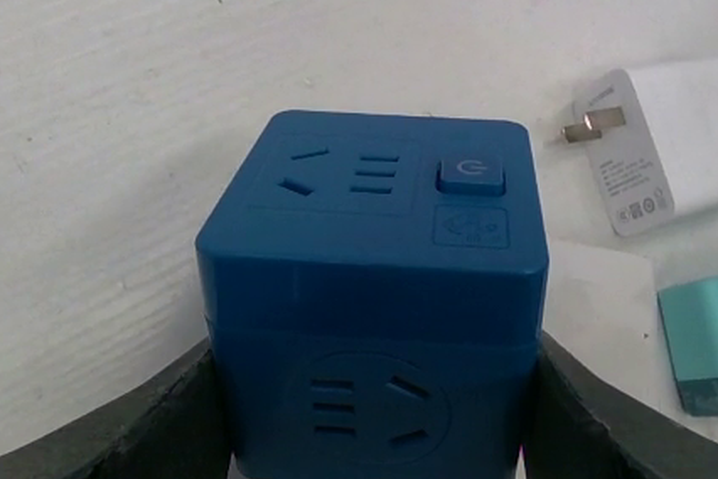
**Trimming the image from the top edge downward, which of the white charger or the blue socket cube at pixel (371, 245) stays visible longer?**
The blue socket cube

**To tow the white charger toward the nearer side edge of the picture, do you pull it right?**
Yes

**Which way should the camera pan to push the white charger out of the frame as quickly as possible: left or right?**
Left

**Suppose a laser rangefinder on the camera measures both. Which reflection returns sooner, the white charger or the blue socket cube at pixel (371, 245)?**
The blue socket cube

**Which direction should the blue socket cube at pixel (371, 245) be pushed, away from the camera or toward the camera, so it ends up the same distance from the lens as the white charger?**
Away from the camera

